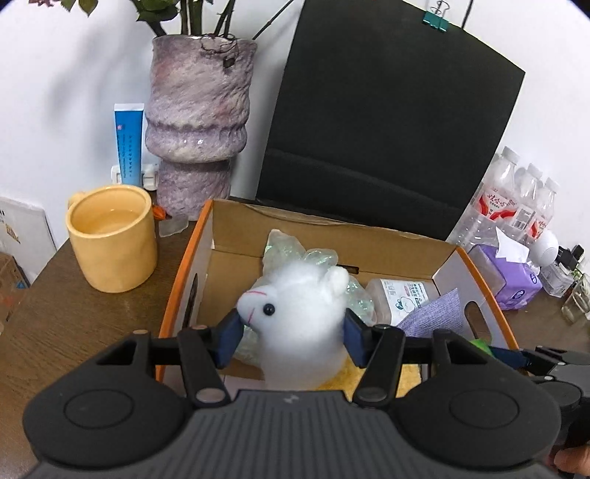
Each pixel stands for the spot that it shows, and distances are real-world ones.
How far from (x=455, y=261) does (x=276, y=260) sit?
252mm

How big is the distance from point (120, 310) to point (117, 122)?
0.798ft

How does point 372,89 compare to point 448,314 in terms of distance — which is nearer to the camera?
point 372,89

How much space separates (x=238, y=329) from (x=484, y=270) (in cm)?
40.6

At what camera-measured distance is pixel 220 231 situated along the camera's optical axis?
307 millimetres

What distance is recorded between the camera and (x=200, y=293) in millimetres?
260

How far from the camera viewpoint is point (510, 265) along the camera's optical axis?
1.118 feet

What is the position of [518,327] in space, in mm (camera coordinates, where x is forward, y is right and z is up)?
(342, 393, -138)

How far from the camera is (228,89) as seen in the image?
256 millimetres

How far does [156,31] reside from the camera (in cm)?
20.1

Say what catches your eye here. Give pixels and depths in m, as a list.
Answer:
- yellow mug [111,240]: 0.207 m
- brown wooden tabletop [74,324]: 0.204 m
- black paper bag [387,122]: 0.251 m

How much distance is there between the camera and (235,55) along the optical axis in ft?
0.757

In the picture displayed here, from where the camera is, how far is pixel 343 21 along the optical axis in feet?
0.630

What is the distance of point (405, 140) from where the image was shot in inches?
10.25

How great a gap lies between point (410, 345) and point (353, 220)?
243 mm

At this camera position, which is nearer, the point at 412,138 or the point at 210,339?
the point at 210,339

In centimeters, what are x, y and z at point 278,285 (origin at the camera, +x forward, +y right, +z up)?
(14.1, -0.7, -1.9)

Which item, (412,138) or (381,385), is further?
(412,138)
